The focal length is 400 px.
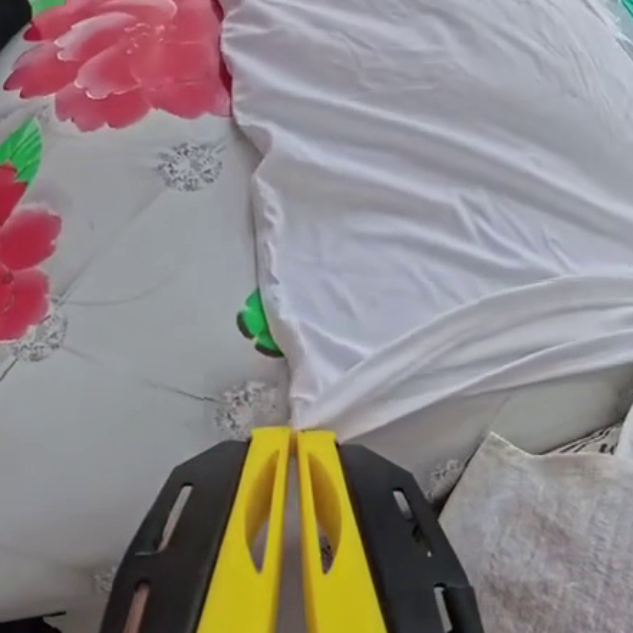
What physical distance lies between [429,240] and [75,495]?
19.4 centimetres

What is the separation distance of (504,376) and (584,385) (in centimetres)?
6.9

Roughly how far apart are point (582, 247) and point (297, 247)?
195 mm

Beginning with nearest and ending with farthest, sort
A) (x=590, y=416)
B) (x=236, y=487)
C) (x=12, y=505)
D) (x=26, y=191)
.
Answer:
(x=236, y=487), (x=12, y=505), (x=26, y=191), (x=590, y=416)

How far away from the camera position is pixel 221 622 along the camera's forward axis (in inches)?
2.14

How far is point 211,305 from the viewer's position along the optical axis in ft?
0.534

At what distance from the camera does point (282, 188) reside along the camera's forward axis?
0.184m

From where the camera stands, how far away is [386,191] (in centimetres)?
19.5

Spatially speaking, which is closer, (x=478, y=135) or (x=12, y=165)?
(x=12, y=165)

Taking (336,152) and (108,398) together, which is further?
(336,152)

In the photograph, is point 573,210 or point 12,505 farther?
point 573,210

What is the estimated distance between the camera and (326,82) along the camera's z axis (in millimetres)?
212

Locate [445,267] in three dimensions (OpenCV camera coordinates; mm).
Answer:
(63, -26, 196)

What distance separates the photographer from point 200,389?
151mm

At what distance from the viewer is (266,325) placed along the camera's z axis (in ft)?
0.539

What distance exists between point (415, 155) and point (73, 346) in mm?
188

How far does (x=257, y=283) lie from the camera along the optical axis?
0.170 meters

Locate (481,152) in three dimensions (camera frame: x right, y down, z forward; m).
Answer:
(0.094, -0.099, 0.221)

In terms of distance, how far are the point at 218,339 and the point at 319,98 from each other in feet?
0.463

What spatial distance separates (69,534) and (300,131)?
21.1cm

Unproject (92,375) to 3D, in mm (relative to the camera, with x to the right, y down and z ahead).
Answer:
(-89, 19, 144)

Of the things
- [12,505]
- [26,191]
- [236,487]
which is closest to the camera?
[236,487]

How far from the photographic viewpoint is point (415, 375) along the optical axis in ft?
0.582
